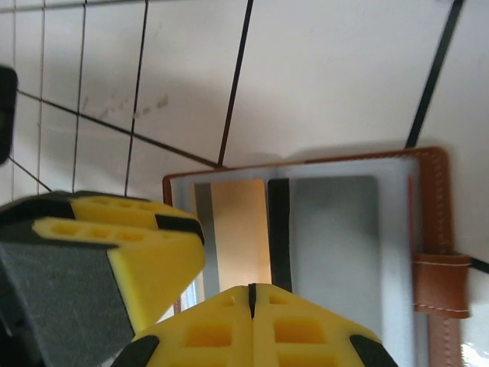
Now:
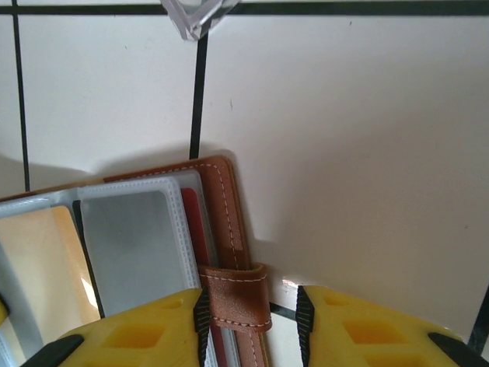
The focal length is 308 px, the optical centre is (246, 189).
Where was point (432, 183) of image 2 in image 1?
out of view
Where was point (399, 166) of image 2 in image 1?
out of view
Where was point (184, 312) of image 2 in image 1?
on the gripper
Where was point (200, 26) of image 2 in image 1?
out of view
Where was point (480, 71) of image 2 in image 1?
out of view
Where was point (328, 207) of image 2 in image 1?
out of view
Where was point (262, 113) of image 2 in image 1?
out of view
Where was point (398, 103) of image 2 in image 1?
out of view
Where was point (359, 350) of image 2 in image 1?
on the gripper
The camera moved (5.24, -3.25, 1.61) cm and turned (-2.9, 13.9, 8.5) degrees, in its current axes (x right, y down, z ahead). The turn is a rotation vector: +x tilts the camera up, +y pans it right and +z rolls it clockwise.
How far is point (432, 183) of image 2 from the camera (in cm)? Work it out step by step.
Same point in image 1: out of view, so can't triangulate
Depth ≈ 8.5 cm
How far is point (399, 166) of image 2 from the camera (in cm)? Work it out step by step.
Same point in image 1: out of view, so can't triangulate
Depth ≈ 8.7 cm
